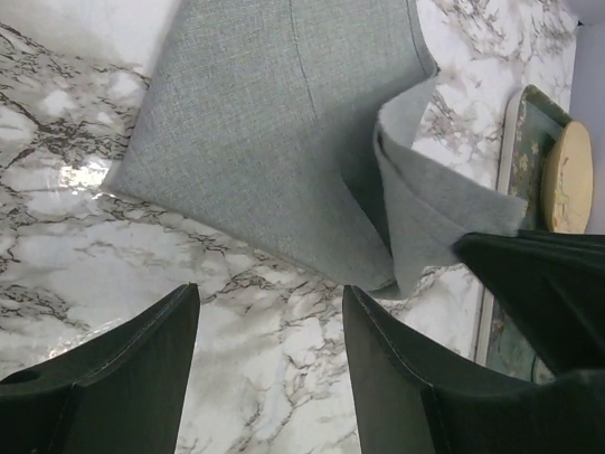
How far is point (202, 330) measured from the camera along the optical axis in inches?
11.07

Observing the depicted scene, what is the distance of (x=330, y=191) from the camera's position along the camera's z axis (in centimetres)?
33.9

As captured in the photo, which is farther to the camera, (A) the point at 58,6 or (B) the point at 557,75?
(B) the point at 557,75

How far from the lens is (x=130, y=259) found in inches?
9.65

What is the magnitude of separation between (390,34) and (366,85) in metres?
0.059

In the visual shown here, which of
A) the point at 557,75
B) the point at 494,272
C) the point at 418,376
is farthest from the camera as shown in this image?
the point at 557,75

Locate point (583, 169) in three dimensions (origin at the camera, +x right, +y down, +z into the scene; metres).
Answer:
(0.460, -0.094, 0.730)

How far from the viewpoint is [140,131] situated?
0.236 metres

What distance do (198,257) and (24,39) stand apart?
0.146 metres

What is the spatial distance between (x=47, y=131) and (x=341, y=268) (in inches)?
9.08

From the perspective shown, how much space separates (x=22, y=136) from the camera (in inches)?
8.05

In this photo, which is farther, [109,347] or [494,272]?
[494,272]

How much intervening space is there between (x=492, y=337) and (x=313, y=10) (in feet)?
1.482

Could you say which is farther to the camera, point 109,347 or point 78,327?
point 78,327

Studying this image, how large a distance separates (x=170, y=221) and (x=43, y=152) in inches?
3.04

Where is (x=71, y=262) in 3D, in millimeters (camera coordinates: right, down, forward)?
(-121, 18, 223)

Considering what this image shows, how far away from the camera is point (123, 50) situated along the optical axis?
9.23 inches

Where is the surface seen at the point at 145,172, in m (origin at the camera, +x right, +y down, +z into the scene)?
(-0.087, -0.030, 0.240)

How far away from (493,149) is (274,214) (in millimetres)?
363

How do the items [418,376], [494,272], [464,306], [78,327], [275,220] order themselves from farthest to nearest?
[464,306], [275,220], [78,327], [494,272], [418,376]

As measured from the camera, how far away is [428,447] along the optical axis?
6.0 cm

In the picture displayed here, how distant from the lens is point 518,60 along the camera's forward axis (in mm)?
581

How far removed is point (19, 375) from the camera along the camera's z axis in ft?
0.248
